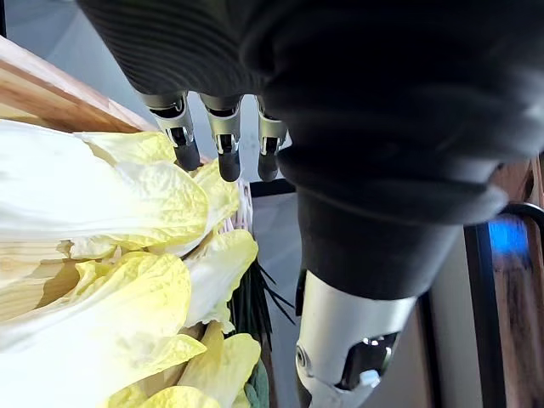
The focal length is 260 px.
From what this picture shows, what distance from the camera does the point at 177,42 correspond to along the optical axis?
66 mm

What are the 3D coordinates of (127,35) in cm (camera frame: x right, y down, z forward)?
(-3.9, -4.6, 6.7)

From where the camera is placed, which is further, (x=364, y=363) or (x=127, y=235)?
(x=127, y=235)

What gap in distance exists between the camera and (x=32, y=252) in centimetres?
17.4

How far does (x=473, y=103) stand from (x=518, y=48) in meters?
0.010

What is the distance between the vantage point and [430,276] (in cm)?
6.4

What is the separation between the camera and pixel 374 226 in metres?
0.059

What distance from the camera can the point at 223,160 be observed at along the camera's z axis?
186 mm

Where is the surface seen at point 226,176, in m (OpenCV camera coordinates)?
(-0.039, -0.027, 0.192)

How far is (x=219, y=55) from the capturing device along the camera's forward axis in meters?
0.069

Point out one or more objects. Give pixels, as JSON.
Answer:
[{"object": "cabbage leaves", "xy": [101, 204]}]

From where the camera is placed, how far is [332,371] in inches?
3.16

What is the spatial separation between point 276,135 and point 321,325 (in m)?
0.111

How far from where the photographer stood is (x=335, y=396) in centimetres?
8.1

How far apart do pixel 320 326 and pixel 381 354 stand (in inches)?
0.72

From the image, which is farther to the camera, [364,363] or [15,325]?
[15,325]

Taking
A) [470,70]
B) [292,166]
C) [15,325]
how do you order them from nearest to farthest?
[470,70] < [292,166] < [15,325]
